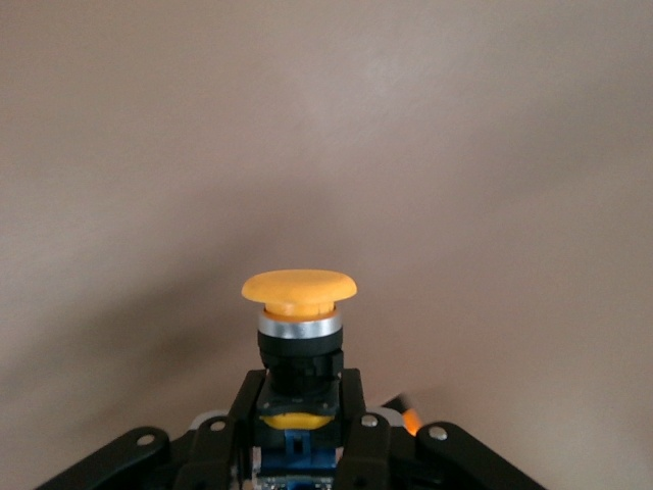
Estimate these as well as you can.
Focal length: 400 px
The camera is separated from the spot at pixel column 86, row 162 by 378 mm.
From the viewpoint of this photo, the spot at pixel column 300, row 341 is 130 mm away.
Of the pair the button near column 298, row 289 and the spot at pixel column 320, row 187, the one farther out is the spot at pixel column 320, row 187.
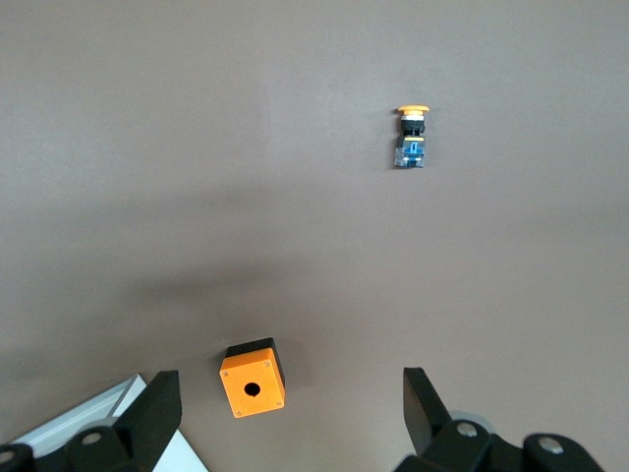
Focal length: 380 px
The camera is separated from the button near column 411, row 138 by 486 mm.
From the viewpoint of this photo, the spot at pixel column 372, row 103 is 505 mm away.
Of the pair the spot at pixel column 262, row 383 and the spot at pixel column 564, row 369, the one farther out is the spot at pixel column 564, row 369.
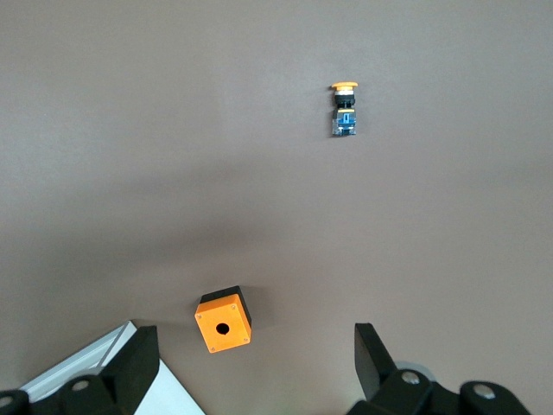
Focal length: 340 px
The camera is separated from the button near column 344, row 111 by 503 mm.
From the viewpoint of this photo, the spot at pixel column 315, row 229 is 579 mm away.
